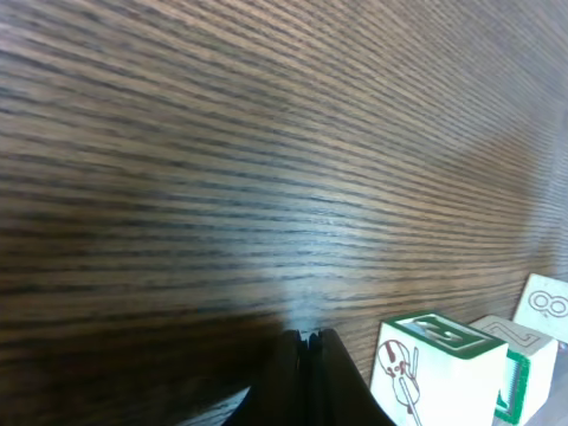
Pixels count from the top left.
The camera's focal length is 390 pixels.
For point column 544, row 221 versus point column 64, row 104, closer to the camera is point column 64, row 104.
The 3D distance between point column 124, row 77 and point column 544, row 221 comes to nine inches.
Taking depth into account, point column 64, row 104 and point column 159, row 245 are one inch apart.
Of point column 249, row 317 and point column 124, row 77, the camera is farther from point column 249, row 317.
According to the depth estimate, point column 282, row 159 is three inches from the camera.
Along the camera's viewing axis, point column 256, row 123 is three inches out.
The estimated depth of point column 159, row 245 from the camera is three inches.
